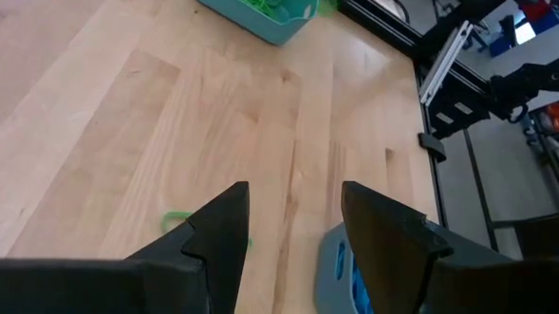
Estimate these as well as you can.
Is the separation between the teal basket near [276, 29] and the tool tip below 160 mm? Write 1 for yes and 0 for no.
0

